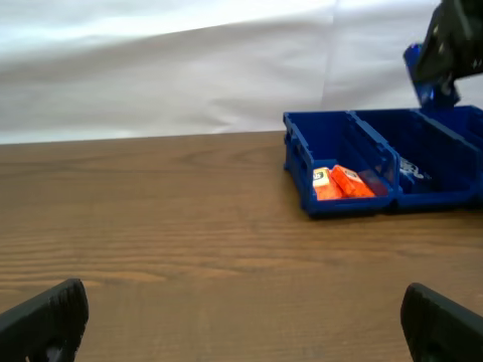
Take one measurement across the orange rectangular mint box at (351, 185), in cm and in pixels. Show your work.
Physical size ~ 4.9 cm
Endpoints: (335, 166), (361, 196)
Apparent size = sqrt((361 - 335)**2 + (196 - 166)**2) = 40 px
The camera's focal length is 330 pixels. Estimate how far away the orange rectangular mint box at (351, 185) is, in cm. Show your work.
Distance from the camera = focal length * physical size / apparent size = 330 * 4.9 / 40 = 40.4 cm
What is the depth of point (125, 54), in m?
0.523
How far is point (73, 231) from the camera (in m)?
0.381
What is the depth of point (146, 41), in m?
0.514
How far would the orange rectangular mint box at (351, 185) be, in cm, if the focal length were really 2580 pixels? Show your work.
Distance from the camera = focal length * physical size / apparent size = 2580 * 4.9 / 40 = 316.1 cm
